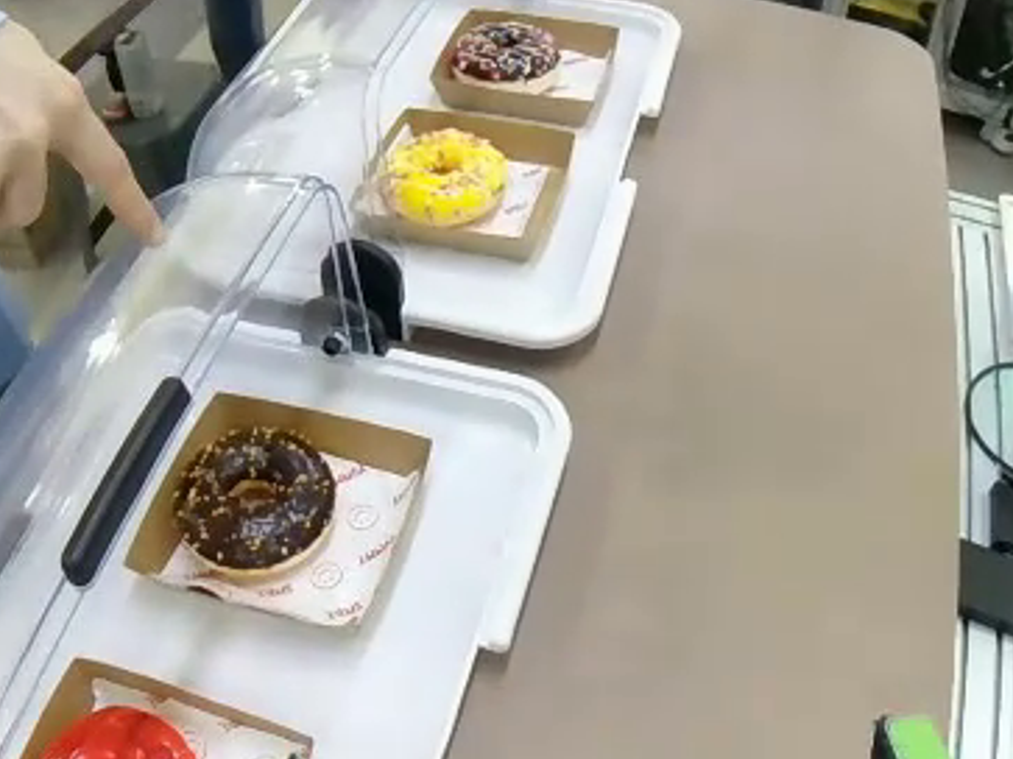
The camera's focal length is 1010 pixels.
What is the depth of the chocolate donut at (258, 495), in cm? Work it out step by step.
Physical size: about 9.3 cm
Edge pixels: (196, 554), (315, 448)
Size in the image = sqrt((315 - 196)^2 + (554 - 448)^2) = 159 px
Depth = focal length * physical size / size in the image = 1010 * 9.3 / 159 = 59.1 cm
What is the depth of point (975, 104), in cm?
220.1
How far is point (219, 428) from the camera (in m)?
0.600
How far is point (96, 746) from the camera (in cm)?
47.1
